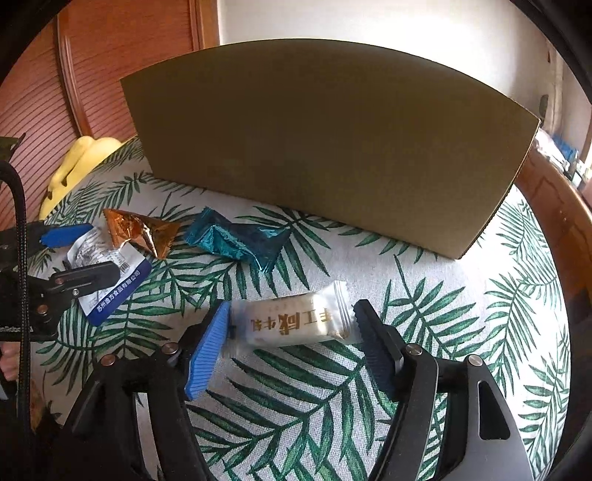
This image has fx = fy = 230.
How much distance separates the camera from the white nougat bar @ (296,322)? No need to be exact.
=> Roughly 10cm.
Give me the depth of the teal foil snack @ (236,241). No need to be exact.
=> Roughly 14cm.
Tell me the distance between the camera and the gold foil snack @ (140,229). No need to be exact.
=> Roughly 14cm.
Distance, the teal foil snack @ (236,241) to the cardboard box @ (326,140)? No need to be exact.
=> Roughly 8cm.
Estimate the camera's range to the cardboard box @ (326,140). No need to be exact.
=> Roughly 12cm.
Which is at a greater distance from the camera, the surface at (402,135) or the surface at (155,255)?
=> The surface at (155,255).
